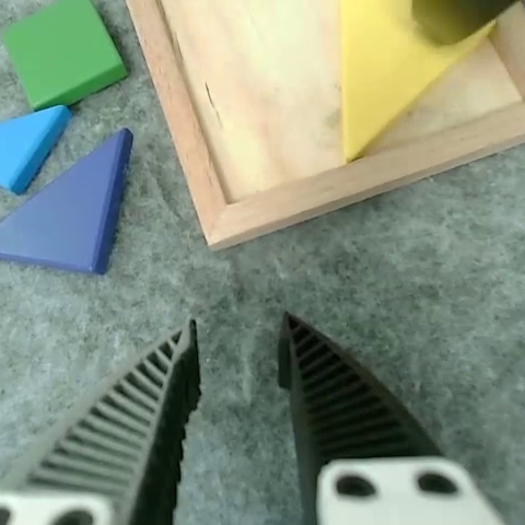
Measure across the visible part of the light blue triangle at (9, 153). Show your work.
Actual size ≈ 2.4 cm
Edges: (0, 122), (21, 192)
Size in pixels = sqrt((21 - 0)^2 + (192 - 122)^2) = 73 px
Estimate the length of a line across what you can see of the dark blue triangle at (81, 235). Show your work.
Actual size ≈ 3.2 cm
Edges: (44, 187), (106, 267)
Size in pixels = sqrt((106 - 44)^2 + (267 - 187)^2) = 101 px
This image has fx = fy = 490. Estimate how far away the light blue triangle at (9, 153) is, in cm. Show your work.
Depth = focal length * actual size / size in pixels = 490 * 2.4 / 73 = 16.1 cm
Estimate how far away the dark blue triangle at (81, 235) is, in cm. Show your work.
Depth = focal length * actual size / size in pixels = 490 * 3.2 / 101 = 15.5 cm
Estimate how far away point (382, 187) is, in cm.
14.0
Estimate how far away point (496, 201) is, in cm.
13.9
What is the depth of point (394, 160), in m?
0.139
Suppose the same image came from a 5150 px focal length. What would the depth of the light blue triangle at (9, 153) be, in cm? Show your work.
Depth = focal length * actual size / size in pixels = 5150 * 2.4 / 73 = 169.3 cm
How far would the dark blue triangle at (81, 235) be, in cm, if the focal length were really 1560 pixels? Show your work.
Depth = focal length * actual size / size in pixels = 1560 * 3.2 / 101 = 49.4 cm
